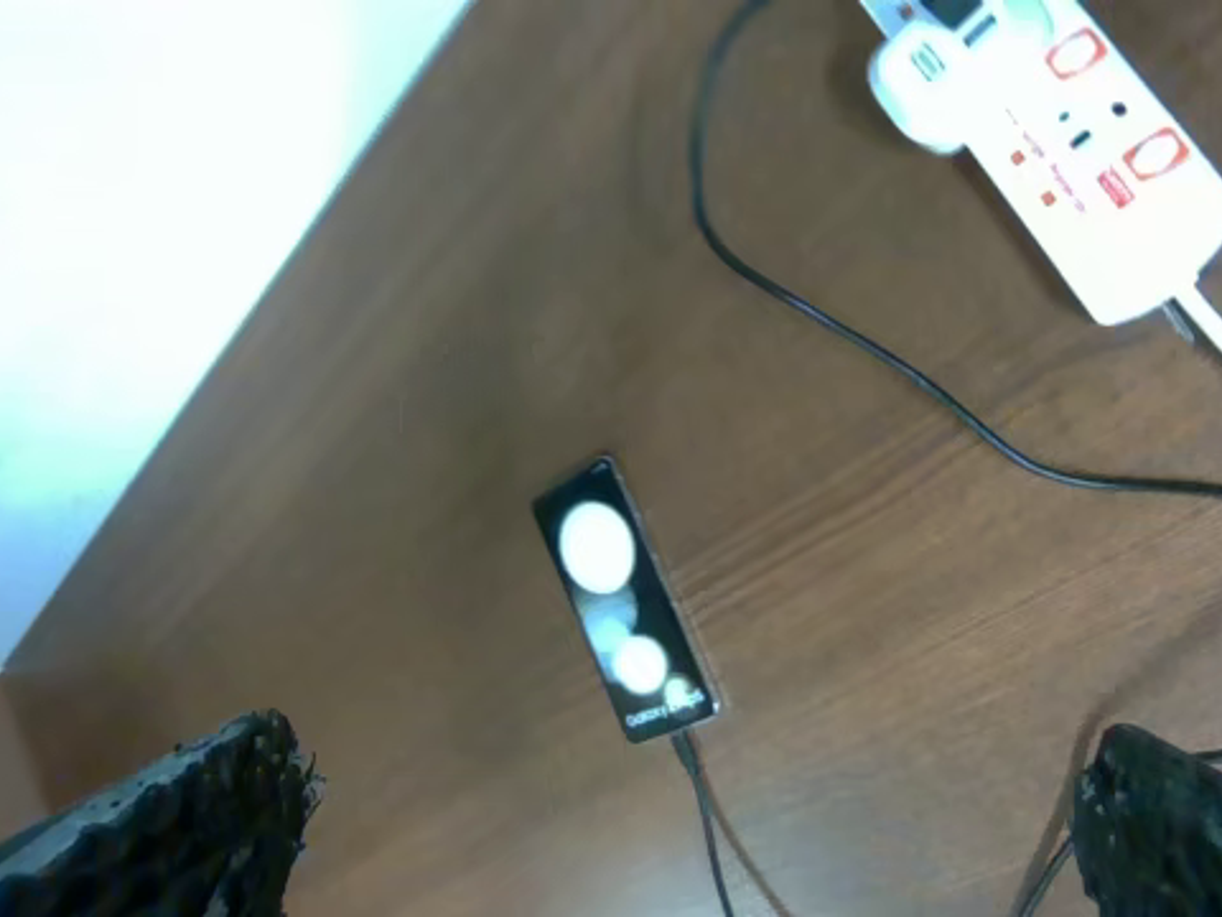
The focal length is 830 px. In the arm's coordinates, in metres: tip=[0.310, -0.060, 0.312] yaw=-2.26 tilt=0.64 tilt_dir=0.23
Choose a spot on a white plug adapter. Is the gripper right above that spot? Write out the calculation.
White plug adapter: at (1004, 80)
Spot straight below the gripper: (1065, 500)
Offset right in the picture ~ -0.023 m
Offset up in the picture ~ 0.178 m
Picture right, in the arm's axes = (cos(yaw), sin(yaw)) = (cos(-2.26), sin(-2.26)) = (-0.636, -0.772)
Picture up, in the arm's axes = (-sin(yaw), cos(yaw)) = (0.772, -0.636)
Move = offset right * picture right + offset up * picture up = -0.023 * (-0.636, -0.772) + 0.178 * (0.772, -0.636) = (0.152, -0.095) m
Goal = tip + move = (0.310, -0.060) + (0.152, -0.095) = (0.462, -0.155) m
Length of the move = sqrt(0.152**2 + (-0.095)**2) = 0.179 m
Lined up (within 0.02 m)? 0.179 >= 0.02, so no
